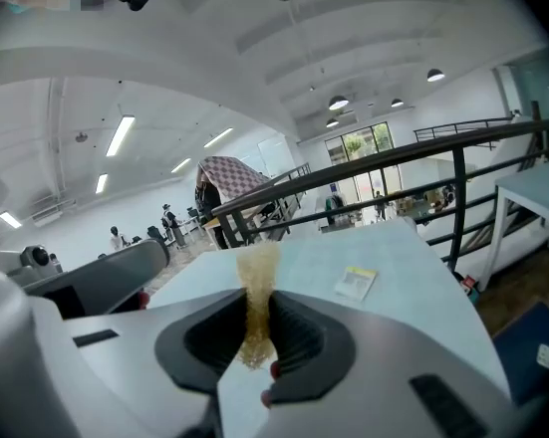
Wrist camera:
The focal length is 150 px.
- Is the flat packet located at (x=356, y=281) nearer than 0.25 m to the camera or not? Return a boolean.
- False
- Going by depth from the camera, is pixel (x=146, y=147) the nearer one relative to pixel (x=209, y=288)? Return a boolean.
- False
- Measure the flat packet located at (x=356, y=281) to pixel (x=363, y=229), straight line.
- It comes to 0.304 m.
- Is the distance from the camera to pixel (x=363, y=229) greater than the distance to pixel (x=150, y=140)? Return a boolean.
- False
